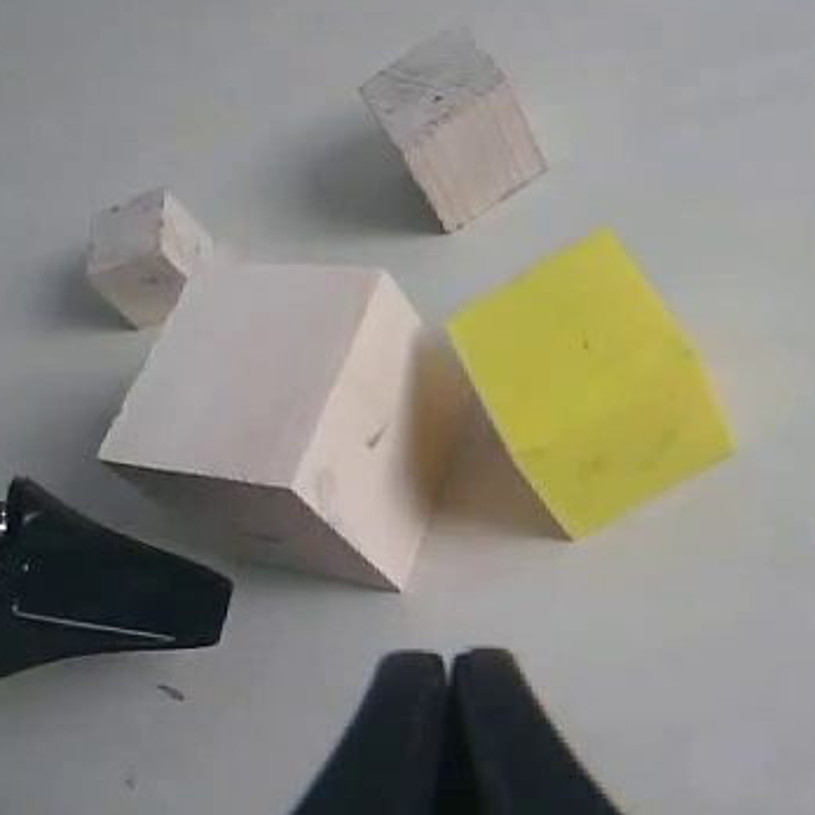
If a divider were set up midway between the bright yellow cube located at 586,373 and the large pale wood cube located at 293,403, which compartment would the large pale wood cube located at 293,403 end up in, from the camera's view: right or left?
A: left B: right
A: left

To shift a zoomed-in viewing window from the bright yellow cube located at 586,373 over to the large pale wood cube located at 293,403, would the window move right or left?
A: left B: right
A: left

